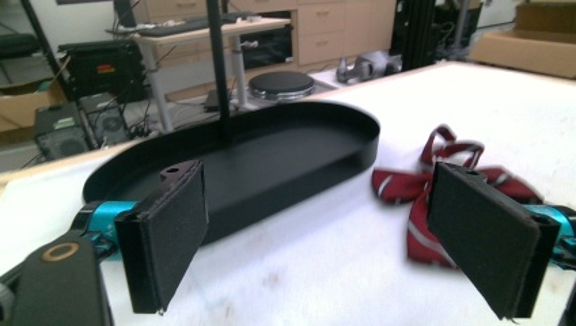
> Give the pixel coordinates of a black oval tray. It may not be in the frame, in which case answer "NOT_FOUND".
<272, 154>
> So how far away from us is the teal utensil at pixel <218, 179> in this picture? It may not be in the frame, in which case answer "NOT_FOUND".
NOT_FOUND
